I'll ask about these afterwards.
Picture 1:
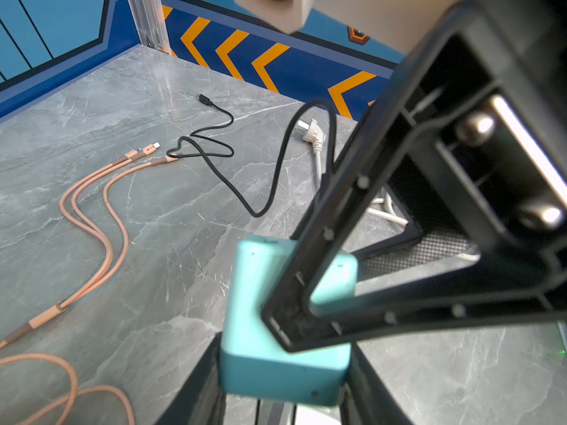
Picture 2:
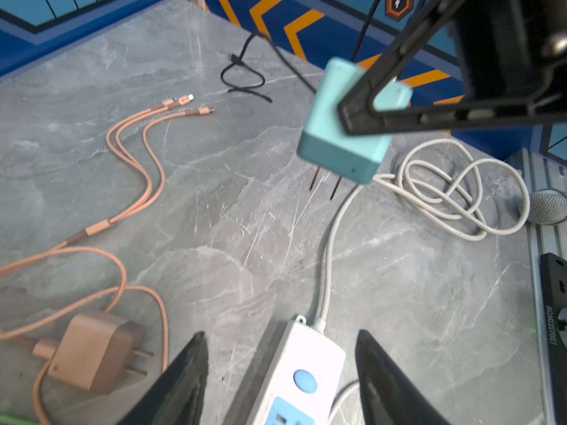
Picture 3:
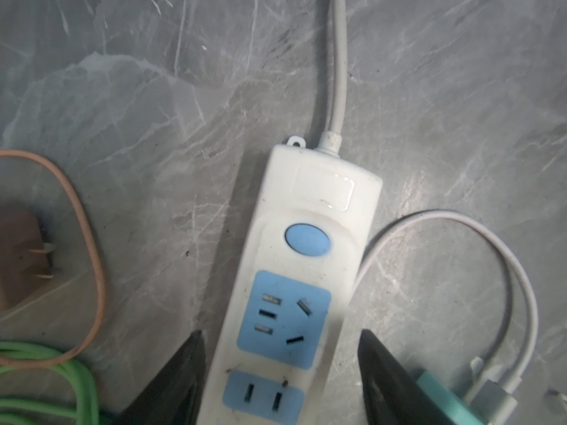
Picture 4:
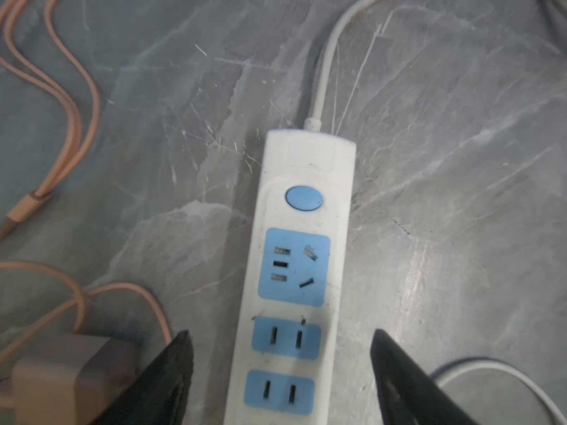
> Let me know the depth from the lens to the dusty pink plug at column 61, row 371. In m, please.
approx. 0.116m
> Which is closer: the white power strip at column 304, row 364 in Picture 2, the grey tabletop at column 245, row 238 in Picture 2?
the white power strip
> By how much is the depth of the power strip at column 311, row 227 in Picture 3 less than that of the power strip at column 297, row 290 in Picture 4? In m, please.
0.020m
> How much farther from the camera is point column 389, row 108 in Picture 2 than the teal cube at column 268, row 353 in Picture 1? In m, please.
0.029m
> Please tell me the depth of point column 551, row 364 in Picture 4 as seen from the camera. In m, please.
approx. 0.147m
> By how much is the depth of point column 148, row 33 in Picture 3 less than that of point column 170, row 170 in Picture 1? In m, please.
0.176m
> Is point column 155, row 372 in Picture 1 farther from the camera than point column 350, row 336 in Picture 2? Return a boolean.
false
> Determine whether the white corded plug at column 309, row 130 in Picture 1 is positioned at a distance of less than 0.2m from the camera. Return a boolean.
false
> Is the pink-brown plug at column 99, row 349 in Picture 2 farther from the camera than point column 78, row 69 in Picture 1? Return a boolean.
false
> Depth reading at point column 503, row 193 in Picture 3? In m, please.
approx. 0.132m
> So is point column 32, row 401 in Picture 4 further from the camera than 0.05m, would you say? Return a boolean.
true
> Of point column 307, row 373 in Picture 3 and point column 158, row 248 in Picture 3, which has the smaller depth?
point column 307, row 373 in Picture 3
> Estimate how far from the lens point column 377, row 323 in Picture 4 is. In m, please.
approx. 0.149m
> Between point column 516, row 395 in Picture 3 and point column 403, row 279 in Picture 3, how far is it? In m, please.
approx. 0.089m
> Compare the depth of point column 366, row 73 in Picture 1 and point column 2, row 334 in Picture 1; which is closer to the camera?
point column 2, row 334 in Picture 1
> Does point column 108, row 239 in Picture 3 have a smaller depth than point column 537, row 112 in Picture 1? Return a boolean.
false
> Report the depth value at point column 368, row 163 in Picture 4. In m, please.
approx. 0.159m
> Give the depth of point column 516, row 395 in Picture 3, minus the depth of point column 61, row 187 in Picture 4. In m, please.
-0.022m
